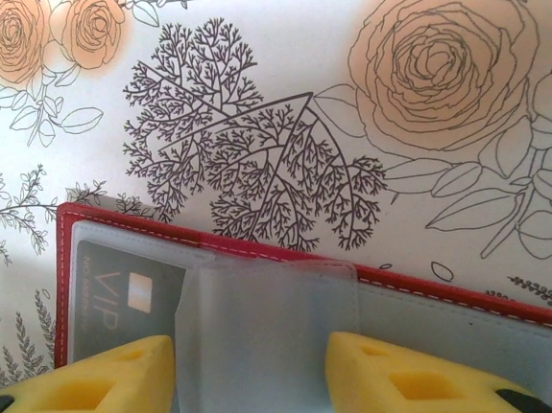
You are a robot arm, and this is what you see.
Query: Identify whether the red cover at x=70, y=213 is left or right of the gripper in the image. Answer in a sentence.
Result: For the red cover, it's left.
Query: how much to nudge the hand left or right for the dark credit card
Round it. Tell me briefly.
Result: Close to 4 centimeters to the left.
Query: Forward distance along the gripper's pointing direction, fingertips to the red cover? Round it. Tell me briefly.
Result: 5 centimeters or so.
Query: How much does the wrist need to advance for the fingertips to be even with the dark credit card? Round it. Tell me briefly.
Result: Roughly 2 centimeters ahead of the tips.
